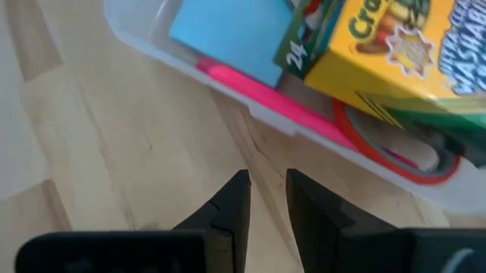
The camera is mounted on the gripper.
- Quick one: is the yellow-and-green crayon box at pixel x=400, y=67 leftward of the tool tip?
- no
